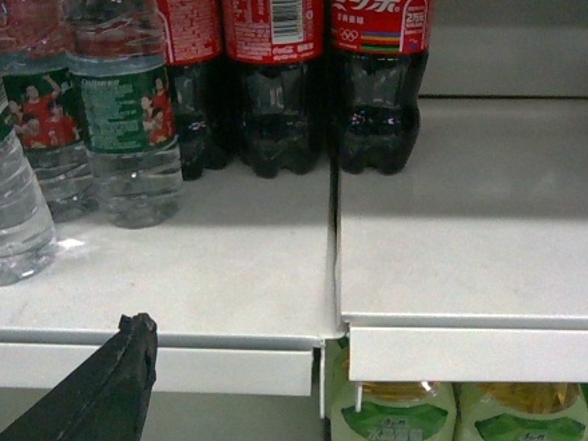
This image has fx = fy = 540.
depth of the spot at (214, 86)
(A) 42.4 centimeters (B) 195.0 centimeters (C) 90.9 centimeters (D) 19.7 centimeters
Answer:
(A) 42.4 centimeters
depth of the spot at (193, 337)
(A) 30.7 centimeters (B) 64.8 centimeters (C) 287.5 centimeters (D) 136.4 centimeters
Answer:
(A) 30.7 centimeters
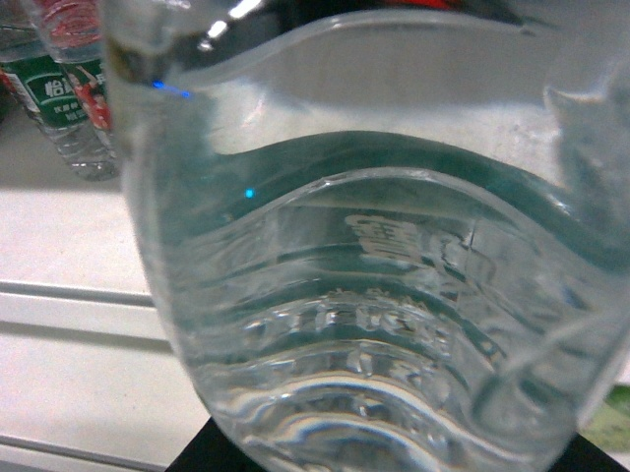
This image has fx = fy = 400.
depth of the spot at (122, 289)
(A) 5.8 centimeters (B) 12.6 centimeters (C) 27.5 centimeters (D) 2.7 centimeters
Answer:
(C) 27.5 centimeters
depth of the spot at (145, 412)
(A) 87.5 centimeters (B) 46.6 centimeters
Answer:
(B) 46.6 centimeters
